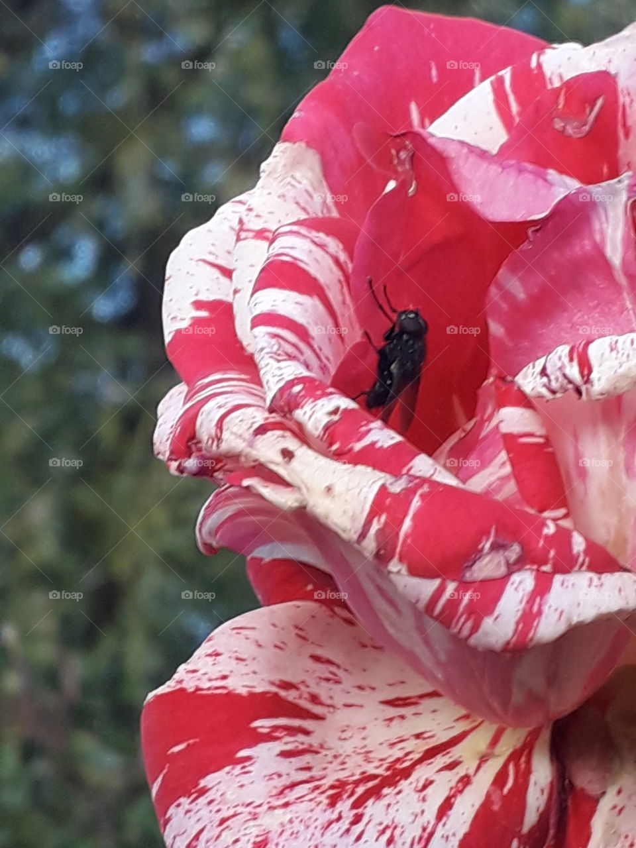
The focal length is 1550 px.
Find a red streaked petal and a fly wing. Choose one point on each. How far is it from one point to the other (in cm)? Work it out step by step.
Red streaked petal: at (397, 90), depth ≈ 15.4 cm
Fly wing: at (403, 385), depth ≈ 13.6 cm
Gap across the image ≈ 3.0 cm
Depth gap = 15.4 - 13.6 = 1.8 cm
Straight-line distance = sqrt(gap across the image^2 + depth gap^2) = sqrt(3.0^2 + 1.8^2) = 3.5 cm
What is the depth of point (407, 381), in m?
0.14
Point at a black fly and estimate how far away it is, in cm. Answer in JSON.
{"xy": [399, 363], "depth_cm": 13.5}
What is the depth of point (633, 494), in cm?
12.3
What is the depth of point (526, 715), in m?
0.13
